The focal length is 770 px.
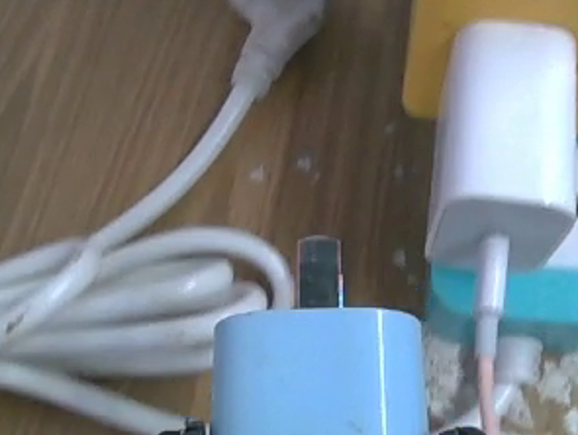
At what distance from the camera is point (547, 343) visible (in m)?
0.20

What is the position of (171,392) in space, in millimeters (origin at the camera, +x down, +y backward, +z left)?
(49, -219, 33)

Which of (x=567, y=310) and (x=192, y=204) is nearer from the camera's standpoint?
(x=567, y=310)

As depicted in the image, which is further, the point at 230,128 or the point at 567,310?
the point at 230,128

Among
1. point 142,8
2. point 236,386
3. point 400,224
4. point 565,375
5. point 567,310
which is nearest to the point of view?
point 236,386

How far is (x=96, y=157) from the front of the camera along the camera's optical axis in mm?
251

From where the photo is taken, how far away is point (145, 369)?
20.8 centimetres

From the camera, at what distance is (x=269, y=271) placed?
21.6 cm

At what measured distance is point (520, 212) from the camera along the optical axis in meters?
0.15

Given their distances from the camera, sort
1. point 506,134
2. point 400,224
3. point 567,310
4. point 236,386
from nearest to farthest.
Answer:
1. point 236,386
2. point 506,134
3. point 567,310
4. point 400,224

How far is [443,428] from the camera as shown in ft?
0.68

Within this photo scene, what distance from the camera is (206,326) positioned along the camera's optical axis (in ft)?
0.66

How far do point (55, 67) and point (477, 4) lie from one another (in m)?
0.16

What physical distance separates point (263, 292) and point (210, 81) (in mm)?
80

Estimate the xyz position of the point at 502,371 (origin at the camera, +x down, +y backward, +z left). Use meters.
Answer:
(0.039, -0.196, -0.055)

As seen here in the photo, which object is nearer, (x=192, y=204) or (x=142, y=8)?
(x=192, y=204)

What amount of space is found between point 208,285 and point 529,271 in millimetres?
84

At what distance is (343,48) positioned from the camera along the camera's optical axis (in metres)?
0.26

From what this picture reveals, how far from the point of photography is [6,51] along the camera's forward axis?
271 millimetres

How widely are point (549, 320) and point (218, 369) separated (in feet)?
0.38

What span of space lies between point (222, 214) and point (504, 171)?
0.11 metres

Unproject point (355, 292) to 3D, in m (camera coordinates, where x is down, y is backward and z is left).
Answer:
(0.022, -0.224, -0.020)

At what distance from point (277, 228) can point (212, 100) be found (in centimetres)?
5.1
